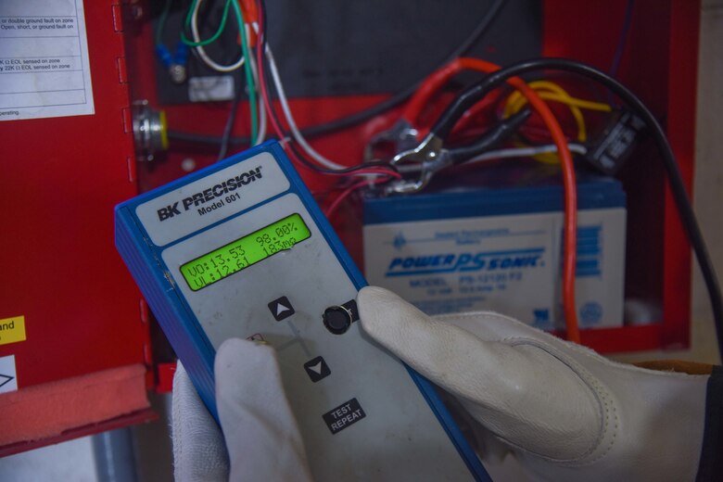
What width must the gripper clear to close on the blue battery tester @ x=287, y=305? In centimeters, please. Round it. 9 centimeters
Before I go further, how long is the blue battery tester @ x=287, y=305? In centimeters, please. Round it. 18 centimeters
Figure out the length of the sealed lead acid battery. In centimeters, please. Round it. 15 centimeters
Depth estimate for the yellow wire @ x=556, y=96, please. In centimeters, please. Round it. 59 centimeters
